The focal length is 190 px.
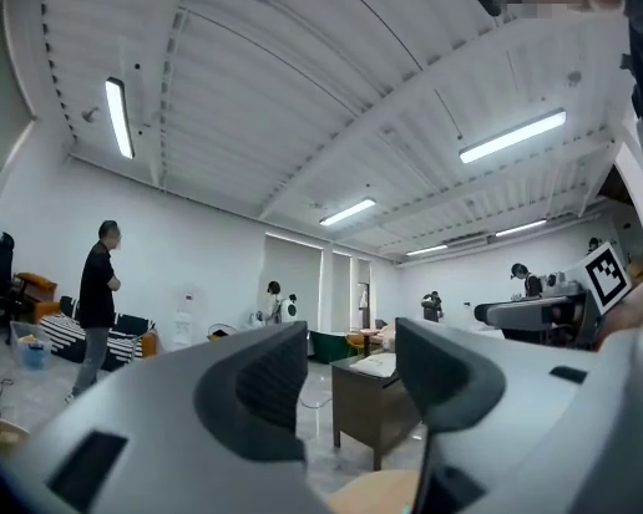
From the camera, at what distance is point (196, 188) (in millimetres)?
2840

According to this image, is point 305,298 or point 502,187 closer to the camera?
point 502,187

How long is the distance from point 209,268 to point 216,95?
8.386 ft

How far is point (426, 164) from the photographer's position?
6.387 feet

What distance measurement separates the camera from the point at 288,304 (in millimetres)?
3028

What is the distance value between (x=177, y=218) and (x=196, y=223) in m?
0.33

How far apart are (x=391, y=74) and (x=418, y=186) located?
5.687ft

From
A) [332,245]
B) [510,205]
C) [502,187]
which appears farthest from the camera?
[332,245]

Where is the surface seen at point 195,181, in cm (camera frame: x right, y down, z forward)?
(-213.1, -117.9, 270.3)

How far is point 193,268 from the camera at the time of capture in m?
2.86

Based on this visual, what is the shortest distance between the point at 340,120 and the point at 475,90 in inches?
51.18

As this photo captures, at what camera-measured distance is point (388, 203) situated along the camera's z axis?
9.893 feet

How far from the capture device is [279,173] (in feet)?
8.02

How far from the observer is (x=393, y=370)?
111.1 cm

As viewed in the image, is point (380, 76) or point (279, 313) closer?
point (380, 76)

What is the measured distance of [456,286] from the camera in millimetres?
4575

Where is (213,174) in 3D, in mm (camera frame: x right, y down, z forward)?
(-1677, -1193, 2537)

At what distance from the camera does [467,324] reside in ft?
13.84

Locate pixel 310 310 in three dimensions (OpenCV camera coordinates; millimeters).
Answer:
(-248, 1204, 4216)

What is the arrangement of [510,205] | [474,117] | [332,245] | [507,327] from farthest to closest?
[332,245]
[510,205]
[474,117]
[507,327]

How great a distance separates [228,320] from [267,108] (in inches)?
122.85

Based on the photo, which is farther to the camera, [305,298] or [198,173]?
[305,298]

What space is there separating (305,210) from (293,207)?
0.837ft
